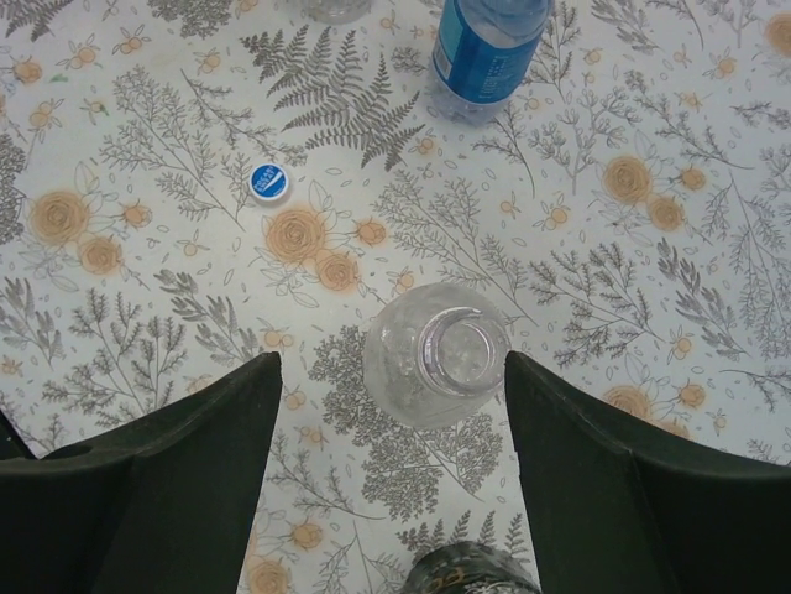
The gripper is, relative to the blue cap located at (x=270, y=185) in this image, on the right.
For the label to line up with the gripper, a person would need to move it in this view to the left.
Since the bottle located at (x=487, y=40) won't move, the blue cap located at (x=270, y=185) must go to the right in the image to meet it.
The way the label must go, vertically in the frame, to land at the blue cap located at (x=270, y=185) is down.
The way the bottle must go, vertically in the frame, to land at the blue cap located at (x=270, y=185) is down.
